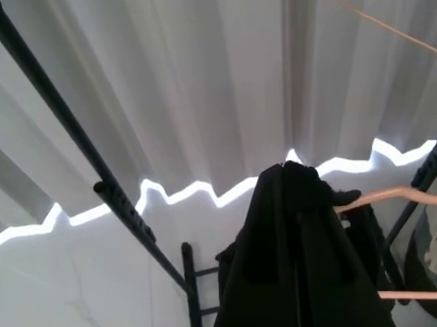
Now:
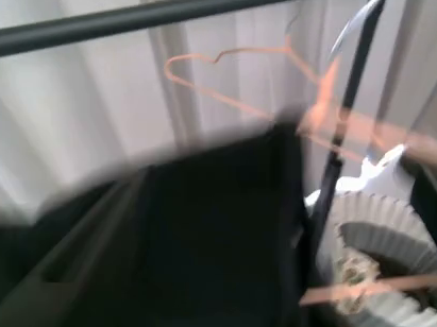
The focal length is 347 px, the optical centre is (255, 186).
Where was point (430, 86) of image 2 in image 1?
out of view
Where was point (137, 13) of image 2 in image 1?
out of view
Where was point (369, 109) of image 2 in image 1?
out of view
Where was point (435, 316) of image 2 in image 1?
out of view
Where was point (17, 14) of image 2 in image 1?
out of view
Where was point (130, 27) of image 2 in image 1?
out of view
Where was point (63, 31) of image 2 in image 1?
out of view
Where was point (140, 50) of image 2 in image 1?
out of view
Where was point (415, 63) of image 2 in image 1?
out of view
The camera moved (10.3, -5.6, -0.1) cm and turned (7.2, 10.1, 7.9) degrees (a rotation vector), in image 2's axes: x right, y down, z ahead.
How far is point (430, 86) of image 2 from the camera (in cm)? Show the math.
In image 1: out of view, so can't triangulate
Estimated depth ≈ 147.1 cm
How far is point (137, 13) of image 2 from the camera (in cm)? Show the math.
In image 1: out of view, so can't triangulate
Estimated depth ≈ 33.8 cm
